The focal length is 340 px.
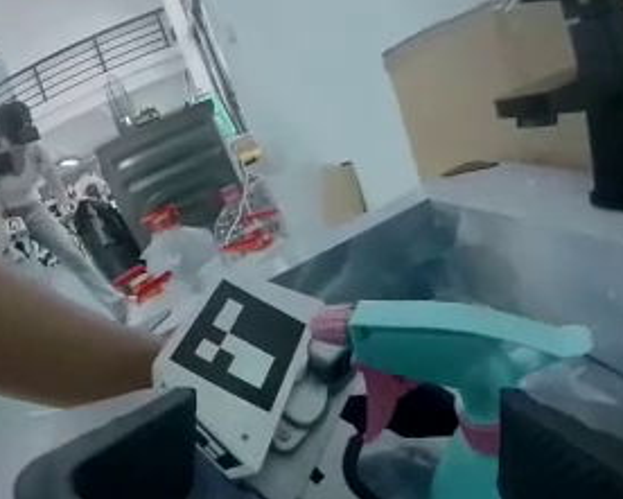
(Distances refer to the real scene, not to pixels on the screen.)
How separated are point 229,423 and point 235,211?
1.144m

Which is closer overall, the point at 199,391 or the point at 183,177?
the point at 199,391

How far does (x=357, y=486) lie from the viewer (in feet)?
0.517

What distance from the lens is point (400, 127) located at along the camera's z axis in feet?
2.276

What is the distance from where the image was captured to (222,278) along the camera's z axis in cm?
17.7

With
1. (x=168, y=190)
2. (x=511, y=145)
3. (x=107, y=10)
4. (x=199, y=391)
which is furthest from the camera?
(x=107, y=10)

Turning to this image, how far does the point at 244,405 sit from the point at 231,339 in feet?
0.102

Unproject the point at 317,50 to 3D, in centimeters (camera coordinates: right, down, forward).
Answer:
(0.9, -57.4, 88.8)

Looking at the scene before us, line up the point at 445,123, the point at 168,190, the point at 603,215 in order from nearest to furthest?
the point at 603,215
the point at 445,123
the point at 168,190

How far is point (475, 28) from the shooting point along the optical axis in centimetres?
37.1

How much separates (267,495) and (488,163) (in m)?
0.452

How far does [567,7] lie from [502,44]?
0.674 ft

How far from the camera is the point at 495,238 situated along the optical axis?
0.309m

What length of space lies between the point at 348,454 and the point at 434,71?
54.3 cm

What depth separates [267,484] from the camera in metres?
0.148

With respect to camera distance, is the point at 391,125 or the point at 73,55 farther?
the point at 73,55

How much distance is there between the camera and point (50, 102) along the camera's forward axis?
4343 millimetres

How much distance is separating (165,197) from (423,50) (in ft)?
3.626

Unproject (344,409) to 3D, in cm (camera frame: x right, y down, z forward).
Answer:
(1.8, 9.2, 18.6)

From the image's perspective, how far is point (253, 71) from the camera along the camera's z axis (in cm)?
164.3

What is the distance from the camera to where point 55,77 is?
431.2cm

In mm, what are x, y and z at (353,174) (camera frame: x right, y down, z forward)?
(132, -238, 1057)
